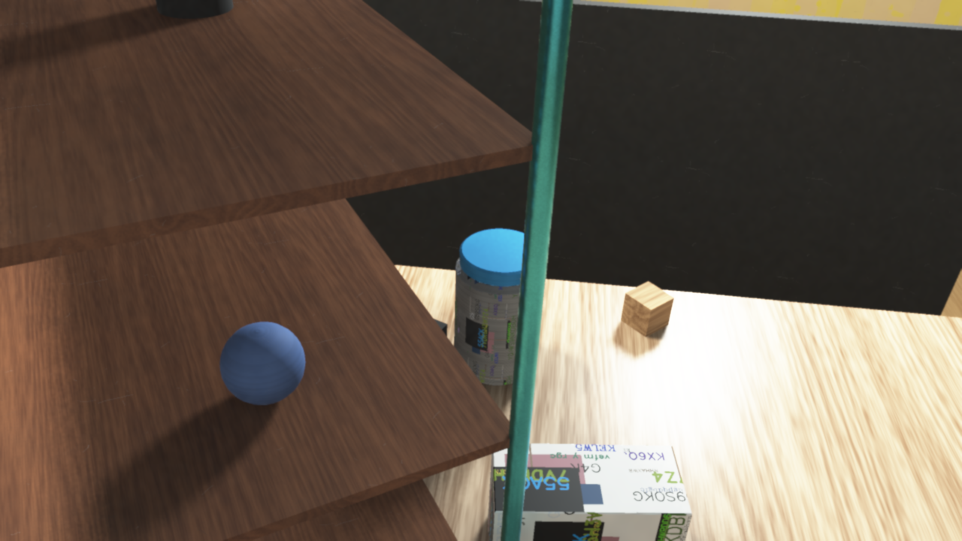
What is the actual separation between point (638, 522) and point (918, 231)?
0.886 metres

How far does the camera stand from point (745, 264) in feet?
4.143

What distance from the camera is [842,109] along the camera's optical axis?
1108 millimetres

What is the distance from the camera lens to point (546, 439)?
0.700 meters

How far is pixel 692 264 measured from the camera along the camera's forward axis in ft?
4.182

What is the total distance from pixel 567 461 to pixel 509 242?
224 mm

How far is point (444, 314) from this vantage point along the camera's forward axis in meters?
0.843

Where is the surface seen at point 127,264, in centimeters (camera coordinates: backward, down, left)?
(-57.4, -0.5, 25.3)

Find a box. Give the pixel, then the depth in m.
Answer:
(595, 494), 0.548 m

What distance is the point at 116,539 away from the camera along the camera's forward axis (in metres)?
0.383

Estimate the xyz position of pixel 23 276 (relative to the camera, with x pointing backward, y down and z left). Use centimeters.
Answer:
(-55.6, 0.4, 31.7)

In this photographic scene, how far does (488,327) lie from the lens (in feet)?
2.329

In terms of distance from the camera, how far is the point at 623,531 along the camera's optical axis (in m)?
0.546

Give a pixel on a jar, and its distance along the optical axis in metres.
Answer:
[488, 303], 0.695 metres

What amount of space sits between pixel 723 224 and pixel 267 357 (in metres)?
0.939

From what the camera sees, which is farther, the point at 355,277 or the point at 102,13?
the point at 355,277

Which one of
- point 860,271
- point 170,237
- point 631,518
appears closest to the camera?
point 631,518

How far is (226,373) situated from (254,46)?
179mm

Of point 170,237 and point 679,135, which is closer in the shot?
point 170,237
